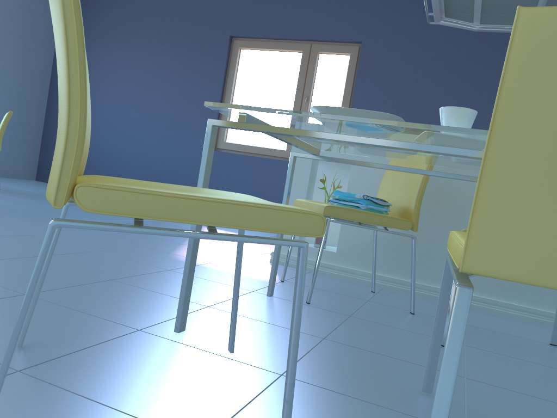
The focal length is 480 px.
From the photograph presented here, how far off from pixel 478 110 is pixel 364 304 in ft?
10.0

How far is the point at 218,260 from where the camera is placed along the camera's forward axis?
244 cm

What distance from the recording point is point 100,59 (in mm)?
5896

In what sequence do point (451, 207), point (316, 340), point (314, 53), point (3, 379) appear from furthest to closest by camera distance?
point (314, 53)
point (451, 207)
point (316, 340)
point (3, 379)

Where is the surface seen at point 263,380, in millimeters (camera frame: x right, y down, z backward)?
(-32, 365, -1030)

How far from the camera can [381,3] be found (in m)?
4.69

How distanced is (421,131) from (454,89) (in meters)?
3.76

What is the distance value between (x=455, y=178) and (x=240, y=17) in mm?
4254

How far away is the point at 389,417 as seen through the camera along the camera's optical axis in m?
0.95

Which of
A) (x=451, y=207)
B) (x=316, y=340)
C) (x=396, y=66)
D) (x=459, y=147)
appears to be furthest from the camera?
(x=396, y=66)

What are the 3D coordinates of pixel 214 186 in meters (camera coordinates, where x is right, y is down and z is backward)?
(-0.70, -0.24, -5.30)

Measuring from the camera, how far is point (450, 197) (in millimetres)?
2353

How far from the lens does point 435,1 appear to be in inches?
106

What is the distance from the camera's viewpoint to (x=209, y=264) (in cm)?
230

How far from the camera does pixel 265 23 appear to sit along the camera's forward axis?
5.13 metres

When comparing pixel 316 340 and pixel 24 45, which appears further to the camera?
pixel 24 45

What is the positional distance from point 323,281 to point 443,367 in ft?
5.47

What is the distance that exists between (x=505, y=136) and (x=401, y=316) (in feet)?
4.30

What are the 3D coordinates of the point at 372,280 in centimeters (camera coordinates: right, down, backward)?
(44, 34, -228)

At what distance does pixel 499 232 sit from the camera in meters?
0.68

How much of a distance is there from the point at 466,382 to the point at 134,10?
5746 mm

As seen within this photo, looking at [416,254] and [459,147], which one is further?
[416,254]

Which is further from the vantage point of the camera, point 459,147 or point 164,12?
point 164,12
